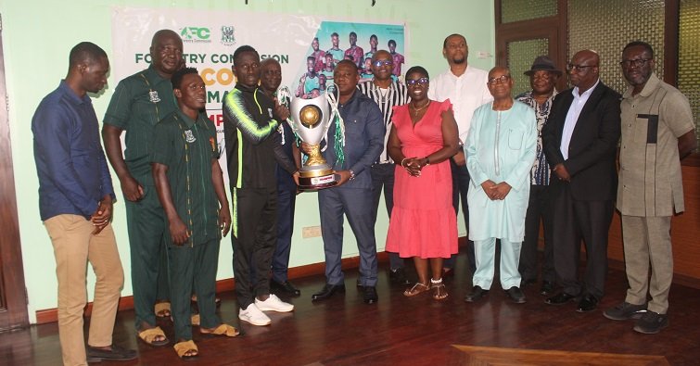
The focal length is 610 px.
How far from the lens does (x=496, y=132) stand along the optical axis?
13.6ft

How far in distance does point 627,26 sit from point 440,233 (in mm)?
2406

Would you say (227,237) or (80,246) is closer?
(80,246)

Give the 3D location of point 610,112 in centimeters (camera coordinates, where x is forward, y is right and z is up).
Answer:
(388, 166, 45)

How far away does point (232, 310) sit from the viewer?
4.34 metres

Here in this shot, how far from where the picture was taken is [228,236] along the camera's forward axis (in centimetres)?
484

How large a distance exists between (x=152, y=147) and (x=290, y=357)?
4.57 feet

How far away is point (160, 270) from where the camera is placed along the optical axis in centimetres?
402

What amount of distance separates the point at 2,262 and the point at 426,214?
2.89 meters

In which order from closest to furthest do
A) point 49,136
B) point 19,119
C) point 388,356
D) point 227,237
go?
1. point 49,136
2. point 388,356
3. point 19,119
4. point 227,237

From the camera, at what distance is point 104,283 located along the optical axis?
3316 millimetres

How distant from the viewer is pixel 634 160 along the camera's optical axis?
3727 millimetres

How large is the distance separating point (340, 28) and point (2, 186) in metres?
2.86

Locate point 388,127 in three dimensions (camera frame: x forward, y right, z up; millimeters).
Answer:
(4676, 292, 427)

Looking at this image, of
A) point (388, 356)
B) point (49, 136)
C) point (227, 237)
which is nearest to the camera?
point (49, 136)

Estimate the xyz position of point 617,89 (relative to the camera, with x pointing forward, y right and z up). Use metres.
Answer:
(5.09, 2.23, 0.78)

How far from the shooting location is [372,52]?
5.38 meters

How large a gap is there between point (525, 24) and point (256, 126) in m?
3.34

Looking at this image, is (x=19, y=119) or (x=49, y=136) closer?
(x=49, y=136)

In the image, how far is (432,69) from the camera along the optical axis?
5.81m

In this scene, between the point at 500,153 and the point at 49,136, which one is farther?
the point at 500,153

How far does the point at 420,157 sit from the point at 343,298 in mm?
1197

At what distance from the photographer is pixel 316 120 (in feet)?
12.9
